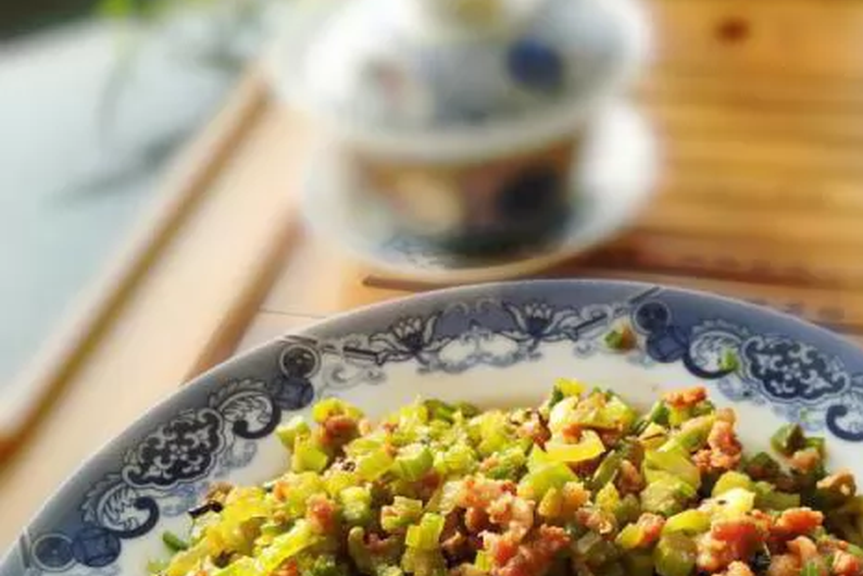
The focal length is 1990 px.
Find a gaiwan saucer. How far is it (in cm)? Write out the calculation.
Position in the image: (443, 263)
Endpoints: (317, 234), (654, 182)
Span in pixels = sqrt((654 - 317)**2 + (234 - 182)**2) = 341 px
True span ~ 9.2 cm
Distance from the camera = focal length * true span / span in pixels = 1990 * 9.2 / 341 = 53.7 cm
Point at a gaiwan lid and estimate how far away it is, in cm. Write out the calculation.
Position in the image: (462, 43)
Endpoints: (273, 69), (647, 21)
Span in pixels = sqrt((647 - 273)**2 + (69 - 21)**2) = 377 px
True span ~ 10.5 cm
Distance from the camera = focal length * true span / span in pixels = 1990 * 10.5 / 377 = 55.4 cm
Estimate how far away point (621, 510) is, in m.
0.412
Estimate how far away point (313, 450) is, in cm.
44.3
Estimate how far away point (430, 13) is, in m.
0.550
